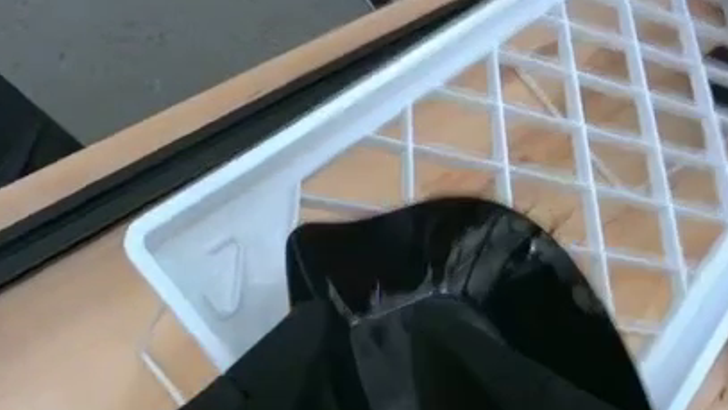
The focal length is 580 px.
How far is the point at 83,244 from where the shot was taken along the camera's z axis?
0.285 metres

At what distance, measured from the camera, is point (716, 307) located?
21.3 centimetres

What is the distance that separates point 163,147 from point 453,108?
16.8 centimetres

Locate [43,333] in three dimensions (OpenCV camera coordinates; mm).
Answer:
(-154, 62, 263)

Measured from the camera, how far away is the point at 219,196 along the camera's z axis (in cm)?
16.5

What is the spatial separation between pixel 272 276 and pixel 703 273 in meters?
0.159

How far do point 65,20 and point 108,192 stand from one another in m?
1.089

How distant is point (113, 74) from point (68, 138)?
0.602 meters

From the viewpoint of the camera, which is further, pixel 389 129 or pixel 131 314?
pixel 131 314

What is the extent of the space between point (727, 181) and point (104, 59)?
1.200 m

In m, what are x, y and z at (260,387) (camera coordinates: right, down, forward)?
(-0.013, 0.022, 0.069)

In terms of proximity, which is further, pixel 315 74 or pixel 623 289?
pixel 315 74

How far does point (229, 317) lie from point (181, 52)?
1.219m

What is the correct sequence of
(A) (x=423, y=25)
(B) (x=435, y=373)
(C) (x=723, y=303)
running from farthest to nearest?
1. (A) (x=423, y=25)
2. (C) (x=723, y=303)
3. (B) (x=435, y=373)

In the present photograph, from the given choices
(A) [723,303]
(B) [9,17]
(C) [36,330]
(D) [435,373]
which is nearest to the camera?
(D) [435,373]

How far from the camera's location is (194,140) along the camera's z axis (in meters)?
0.321

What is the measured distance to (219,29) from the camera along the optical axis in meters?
1.325

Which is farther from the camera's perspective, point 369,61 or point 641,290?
point 369,61

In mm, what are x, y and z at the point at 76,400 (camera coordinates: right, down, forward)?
(-136, 92, 258)

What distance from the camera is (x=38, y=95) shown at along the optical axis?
1.101m

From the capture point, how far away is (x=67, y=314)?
271mm

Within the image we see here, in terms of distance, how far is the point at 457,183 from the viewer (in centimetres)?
21.1

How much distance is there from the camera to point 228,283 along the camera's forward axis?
163 millimetres
